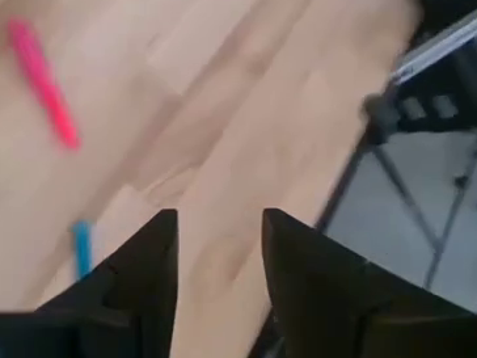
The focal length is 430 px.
[request] If a printer prints this photo starting from its bottom edge, which of the pink marker at (21, 36) or the blue marker at (80, 227) gets printed first?
[reply] the blue marker
[request] Answer false or true: in the wrist camera view, the gripper is to the left of the blue marker at (80, 227).
[reply] false
[request] If fog creeps into the image from the top edge, which of the blue marker at (80, 227) or the pink marker at (21, 36) is swallowed first?
[reply] the pink marker
[request] Would tapping the pink marker at (21, 36) from the right move it closer to the middle of the image?
[reply] no
[request] Would a leftward sideways sweep of the gripper, in the camera's view, be the direction that could clip the blue marker at (80, 227)?
[reply] yes
